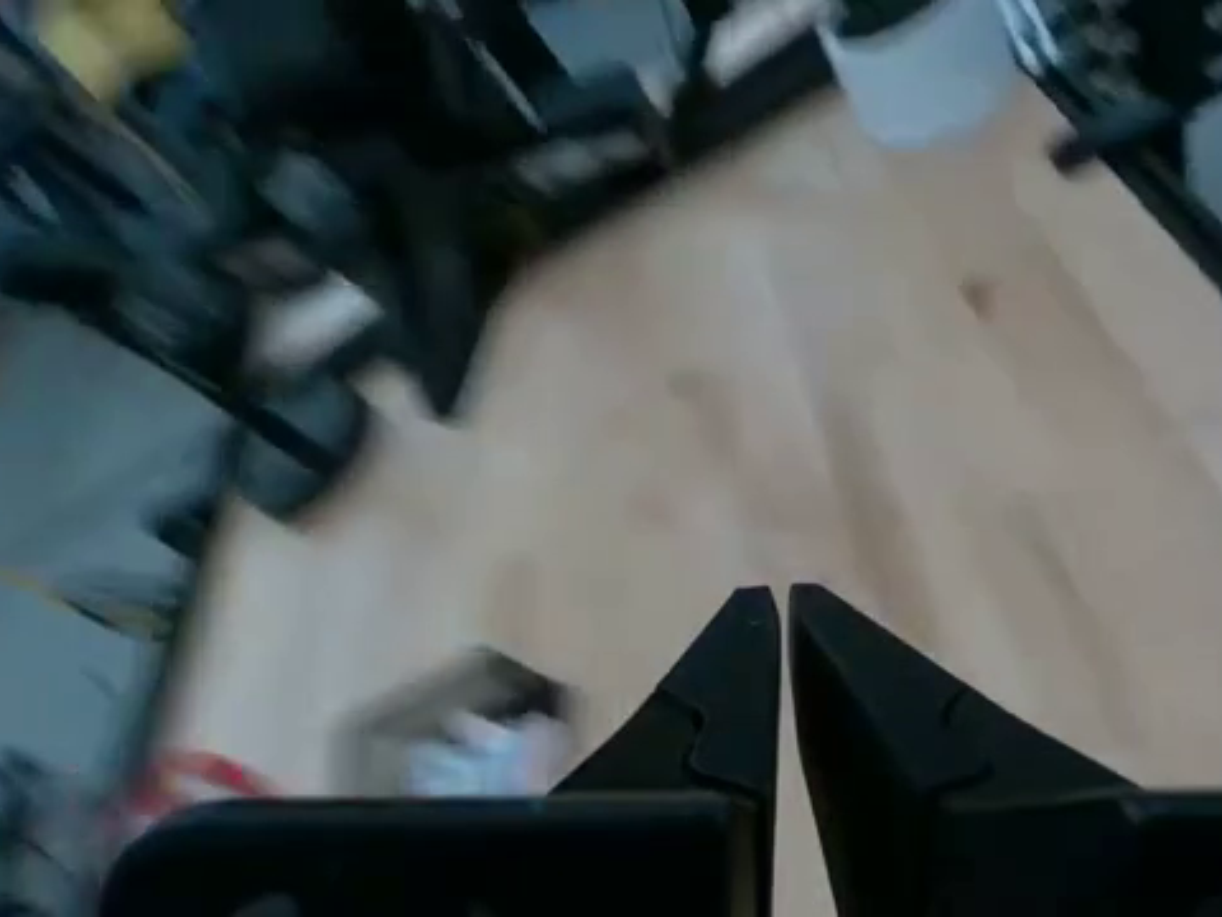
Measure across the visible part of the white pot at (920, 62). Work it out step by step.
Actual size ≈ 10.5 cm
Opposite edges: (836, 73), (1011, 73)
Size in pixels = 1011 − 836 = 175 px
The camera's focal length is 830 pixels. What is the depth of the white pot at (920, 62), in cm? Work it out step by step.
Depth = focal length × actual size / size in pixels = 830 × 10.5 / 175 = 49.8 cm
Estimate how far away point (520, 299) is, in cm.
65.6
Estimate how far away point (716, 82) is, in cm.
63.1
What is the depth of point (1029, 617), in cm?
32.3
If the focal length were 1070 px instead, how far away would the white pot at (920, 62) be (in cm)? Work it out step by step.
Depth = focal length × actual size / size in pixels = 1070 × 10.5 / 175 = 64.2 cm
